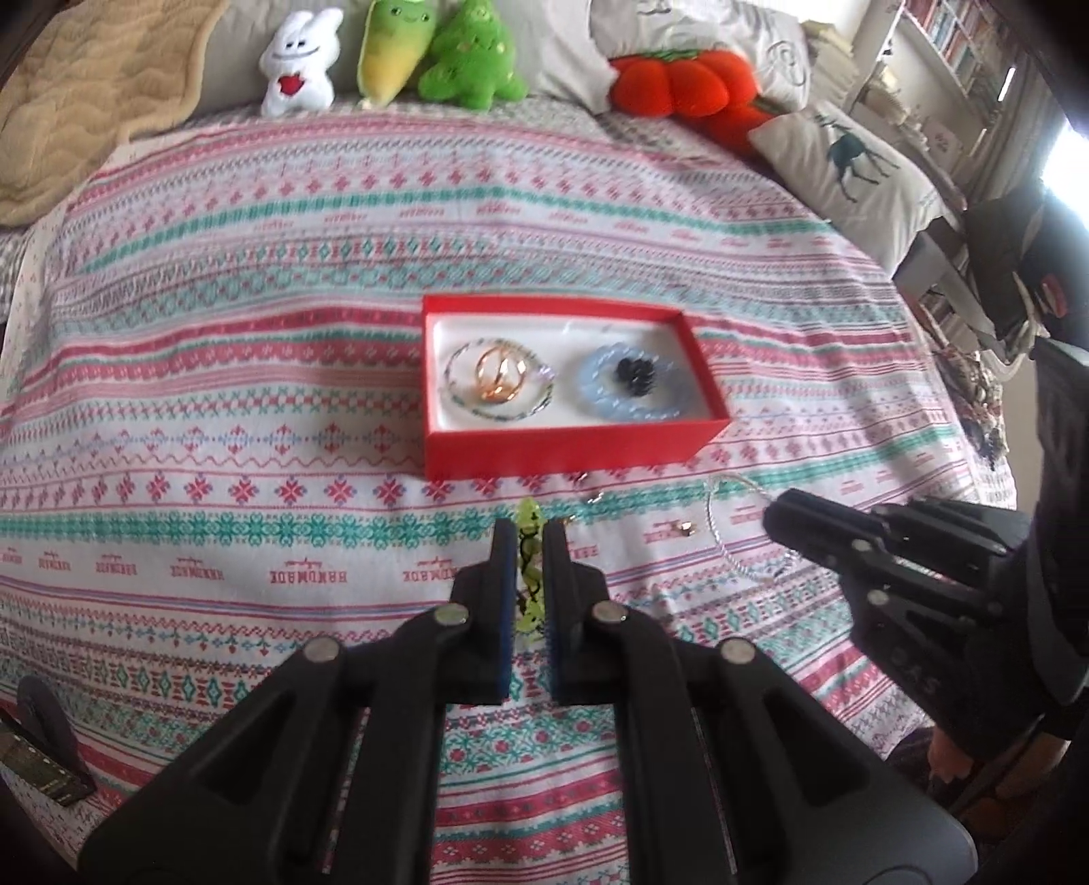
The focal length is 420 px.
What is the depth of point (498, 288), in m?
0.301
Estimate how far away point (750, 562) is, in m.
0.249
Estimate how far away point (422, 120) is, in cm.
37.2
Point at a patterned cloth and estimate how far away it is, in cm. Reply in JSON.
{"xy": [213, 493], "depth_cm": 18.2}
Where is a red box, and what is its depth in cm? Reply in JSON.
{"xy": [512, 450], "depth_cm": 21.6}
